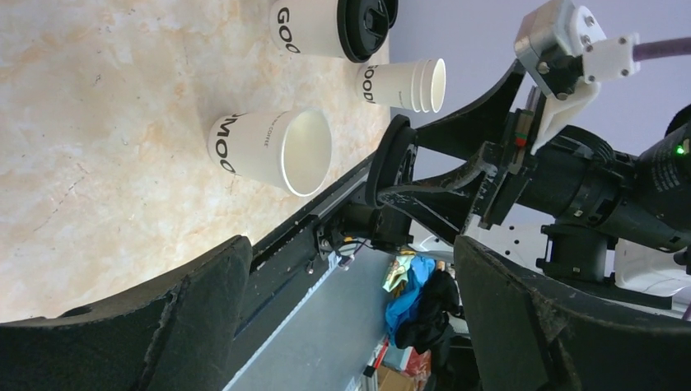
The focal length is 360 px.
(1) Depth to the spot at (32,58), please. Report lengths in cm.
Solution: 24.0 cm.
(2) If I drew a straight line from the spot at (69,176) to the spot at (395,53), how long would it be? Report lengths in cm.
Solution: 70.6 cm.
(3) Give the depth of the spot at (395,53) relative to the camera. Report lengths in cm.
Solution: 81.4 cm.
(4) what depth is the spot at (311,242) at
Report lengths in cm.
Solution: 59.1 cm.
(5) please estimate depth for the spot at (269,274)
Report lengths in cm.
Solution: 50.6 cm.
